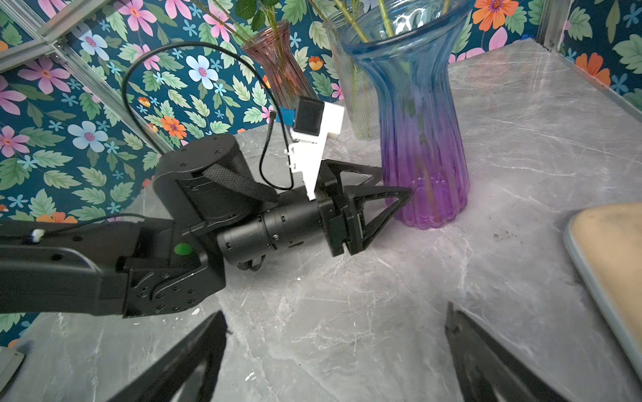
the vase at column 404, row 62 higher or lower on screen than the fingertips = Higher
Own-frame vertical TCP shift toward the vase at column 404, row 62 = Up
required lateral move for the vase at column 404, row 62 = Right
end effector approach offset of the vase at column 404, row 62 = 0.144 meters
